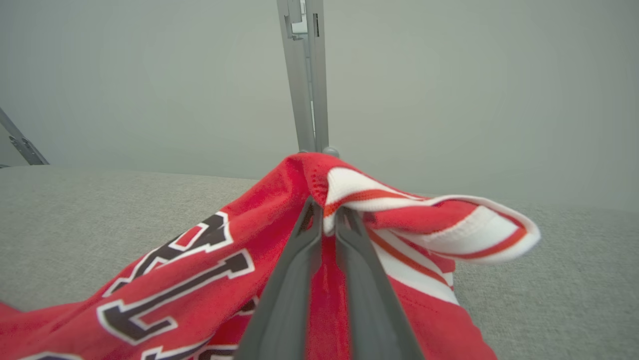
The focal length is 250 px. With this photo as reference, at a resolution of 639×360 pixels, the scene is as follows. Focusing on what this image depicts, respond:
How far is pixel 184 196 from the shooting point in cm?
31.5

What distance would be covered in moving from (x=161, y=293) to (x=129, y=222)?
0.214m

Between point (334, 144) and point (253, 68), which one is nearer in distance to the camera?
point (253, 68)

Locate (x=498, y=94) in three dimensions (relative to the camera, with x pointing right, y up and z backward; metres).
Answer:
(0.315, 0.147, -0.422)

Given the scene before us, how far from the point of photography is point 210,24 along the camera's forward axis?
44.3 cm

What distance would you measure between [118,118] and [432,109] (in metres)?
0.749

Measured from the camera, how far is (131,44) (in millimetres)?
493

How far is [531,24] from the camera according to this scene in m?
0.353

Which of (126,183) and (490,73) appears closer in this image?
(126,183)

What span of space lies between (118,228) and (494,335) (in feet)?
1.173

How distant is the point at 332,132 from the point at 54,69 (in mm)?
696

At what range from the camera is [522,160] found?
1.576 feet

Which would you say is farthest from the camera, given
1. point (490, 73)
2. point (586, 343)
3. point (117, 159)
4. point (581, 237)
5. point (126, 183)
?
point (117, 159)

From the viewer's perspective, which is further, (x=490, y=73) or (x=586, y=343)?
(x=490, y=73)

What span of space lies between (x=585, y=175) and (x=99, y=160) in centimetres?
123.2

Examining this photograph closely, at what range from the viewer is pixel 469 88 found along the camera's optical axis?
42.7 cm

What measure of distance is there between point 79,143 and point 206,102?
499 millimetres

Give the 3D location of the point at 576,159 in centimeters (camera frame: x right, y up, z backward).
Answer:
(49.5, 3.8, -45.3)

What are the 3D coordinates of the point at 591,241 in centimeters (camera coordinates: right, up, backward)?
(25.3, -5.8, -21.6)

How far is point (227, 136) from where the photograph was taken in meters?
0.590

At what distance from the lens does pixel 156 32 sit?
0.469 metres

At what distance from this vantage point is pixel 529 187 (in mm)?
511

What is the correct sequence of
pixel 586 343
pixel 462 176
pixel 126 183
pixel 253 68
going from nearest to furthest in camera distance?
pixel 586 343 < pixel 126 183 < pixel 253 68 < pixel 462 176
